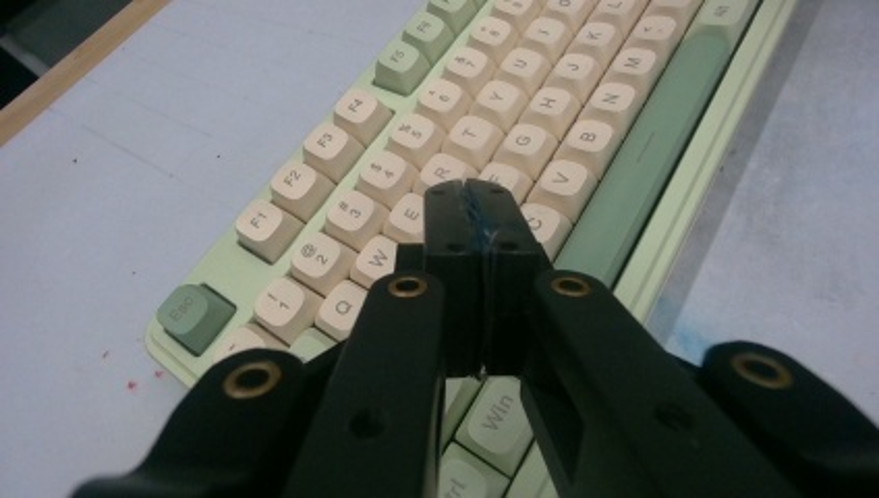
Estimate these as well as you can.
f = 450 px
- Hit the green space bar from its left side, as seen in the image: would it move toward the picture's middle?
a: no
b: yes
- a
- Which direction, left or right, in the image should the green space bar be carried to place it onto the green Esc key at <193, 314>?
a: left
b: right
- a
